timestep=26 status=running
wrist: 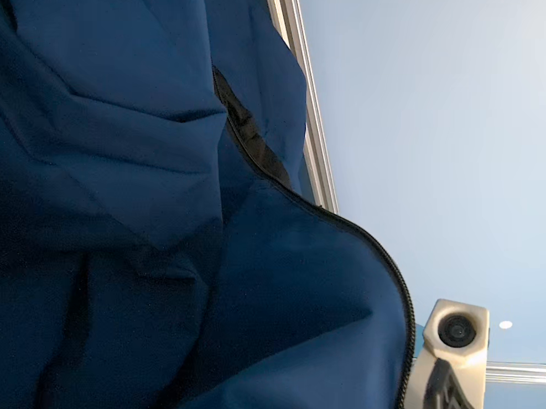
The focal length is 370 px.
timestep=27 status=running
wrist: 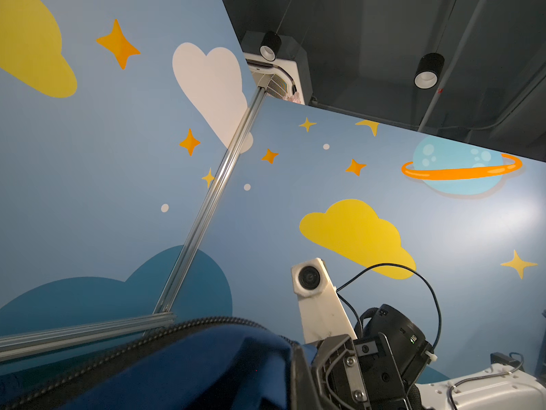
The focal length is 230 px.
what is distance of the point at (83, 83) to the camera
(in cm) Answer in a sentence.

From the viewpoint of this photo, the point at (83, 83) is 45.0 centimeters away.

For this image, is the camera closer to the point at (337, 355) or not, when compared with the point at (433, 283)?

Yes

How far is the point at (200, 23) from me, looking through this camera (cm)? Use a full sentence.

The distance between the camera and the point at (200, 23) comes out to 63.0 centimeters.

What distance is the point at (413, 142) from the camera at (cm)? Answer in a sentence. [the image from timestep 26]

The distance from the camera to the point at (413, 142) is 53.8 centimeters.

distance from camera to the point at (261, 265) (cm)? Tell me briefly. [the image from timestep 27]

The point at (261, 265) sits 74.6 centimeters from the camera.

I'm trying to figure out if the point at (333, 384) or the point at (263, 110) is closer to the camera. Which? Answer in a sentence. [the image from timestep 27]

Comparing how far the point at (333, 384) and the point at (263, 110) are from the camera, the nearer is the point at (333, 384).

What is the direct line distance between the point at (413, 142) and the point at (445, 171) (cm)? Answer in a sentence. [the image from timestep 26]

The actual distance between the point at (413, 142) and the point at (445, 171) is close to 6.7 centimeters.

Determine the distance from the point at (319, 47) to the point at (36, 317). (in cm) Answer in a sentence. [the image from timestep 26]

The actual distance between the point at (319, 47) and the point at (36, 317) is close to 42.3 centimeters.

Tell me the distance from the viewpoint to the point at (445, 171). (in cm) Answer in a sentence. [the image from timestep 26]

From where the picture was taken, the point at (445, 171) is about 55.0 centimeters away.

